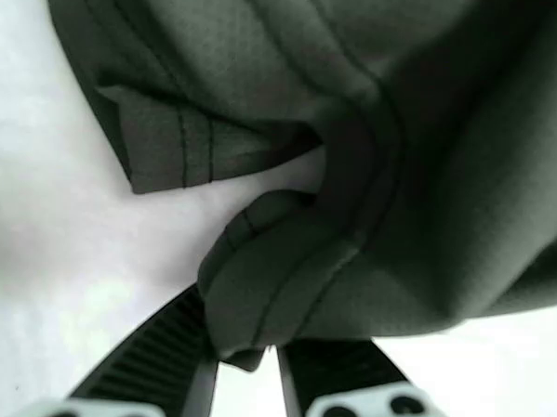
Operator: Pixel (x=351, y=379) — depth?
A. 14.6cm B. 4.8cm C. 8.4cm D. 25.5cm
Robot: C
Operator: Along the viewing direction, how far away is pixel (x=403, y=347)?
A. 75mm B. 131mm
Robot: B
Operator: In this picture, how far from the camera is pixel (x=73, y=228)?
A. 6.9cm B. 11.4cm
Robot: B
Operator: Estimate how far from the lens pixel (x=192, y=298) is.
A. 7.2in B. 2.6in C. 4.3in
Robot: C
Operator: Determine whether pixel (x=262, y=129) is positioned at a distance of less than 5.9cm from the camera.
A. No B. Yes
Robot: A
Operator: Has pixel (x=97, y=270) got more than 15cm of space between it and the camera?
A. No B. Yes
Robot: A
